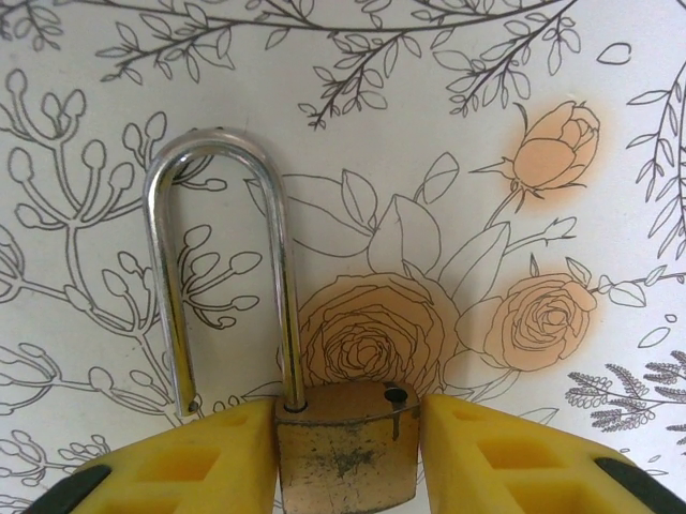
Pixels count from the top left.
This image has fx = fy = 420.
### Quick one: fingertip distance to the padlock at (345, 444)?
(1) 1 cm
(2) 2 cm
(1)

